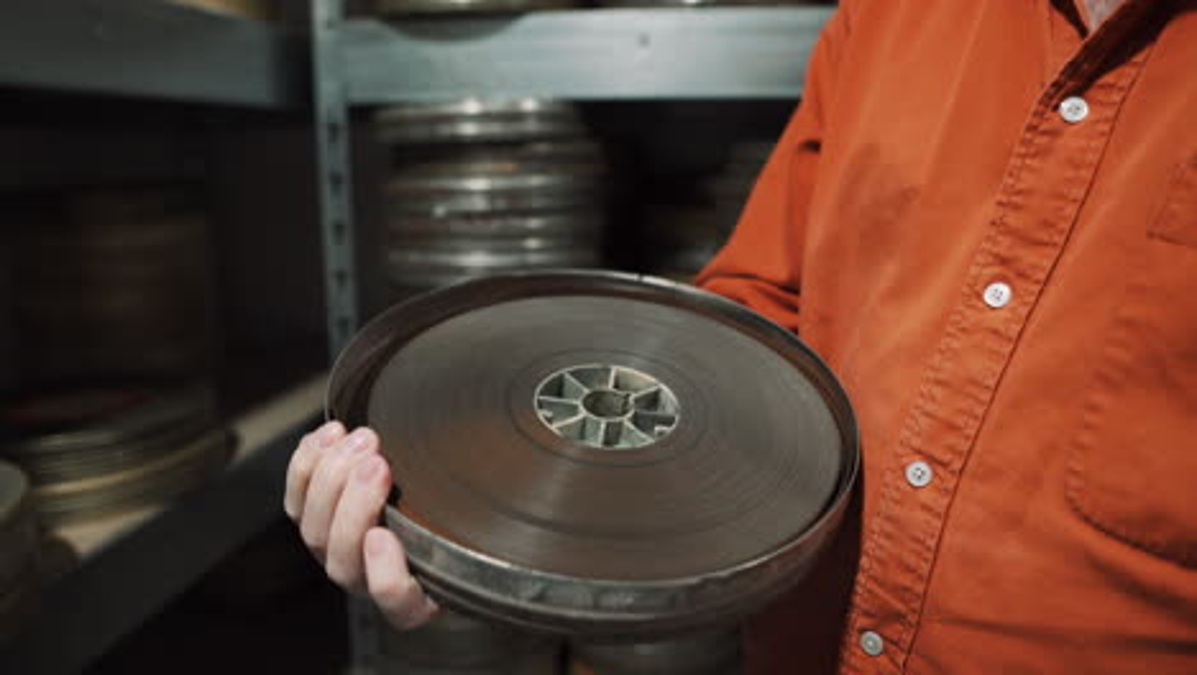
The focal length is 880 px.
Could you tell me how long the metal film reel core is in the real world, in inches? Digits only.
2.8

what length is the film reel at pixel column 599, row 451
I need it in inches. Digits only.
9.3

